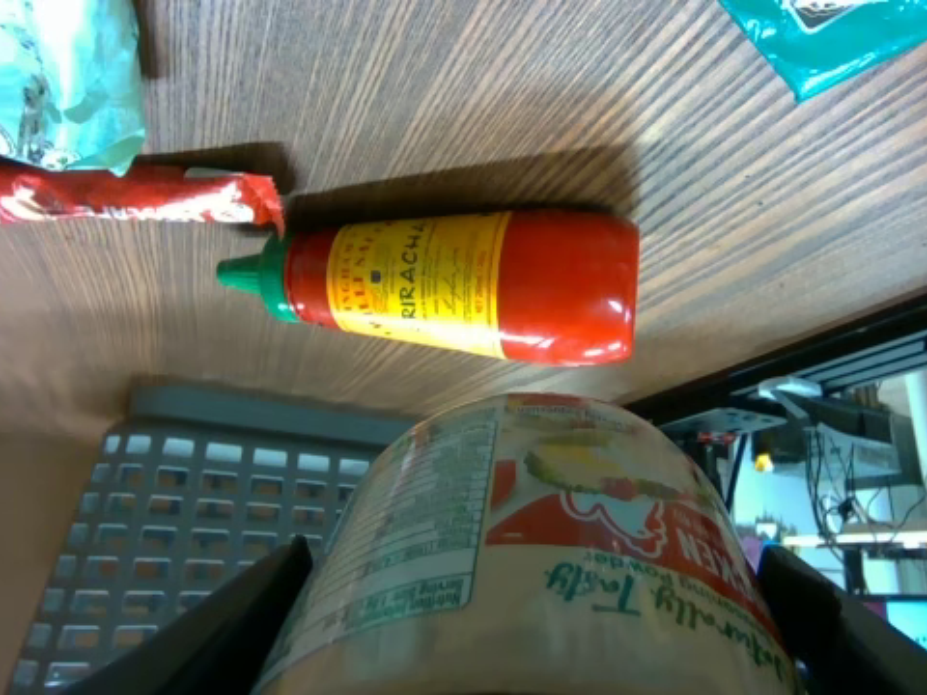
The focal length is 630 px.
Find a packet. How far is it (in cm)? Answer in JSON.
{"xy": [823, 39], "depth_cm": 16.1}
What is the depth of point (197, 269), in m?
0.32
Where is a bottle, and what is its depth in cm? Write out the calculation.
Position in the image: (506, 286)
Endpoints: (422, 342), (431, 219)
Size in pixels = √((431 − 422)² + (342 − 219)²) = 123 px
Physical size ≈ 4.8 cm
Distance from the camera = focal length × physical size / size in pixels = 630 × 4.8 / 123 = 24.6 cm
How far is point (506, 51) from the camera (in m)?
0.18
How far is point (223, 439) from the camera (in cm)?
50.6
